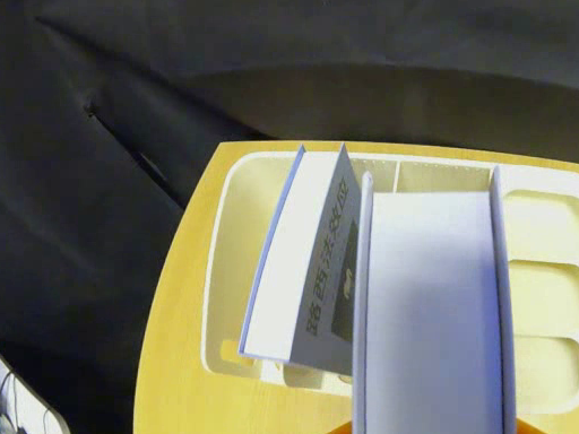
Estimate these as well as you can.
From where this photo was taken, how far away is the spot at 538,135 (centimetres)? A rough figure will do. Close to 39 centimetres.
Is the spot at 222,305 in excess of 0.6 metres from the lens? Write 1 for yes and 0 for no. 0
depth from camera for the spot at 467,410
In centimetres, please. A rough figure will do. Somewhere near 7 centimetres.
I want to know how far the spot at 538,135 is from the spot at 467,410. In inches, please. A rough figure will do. I'd say 18 inches.
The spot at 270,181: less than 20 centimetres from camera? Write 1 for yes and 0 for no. 0
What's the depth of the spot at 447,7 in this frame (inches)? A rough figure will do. Around 11 inches.
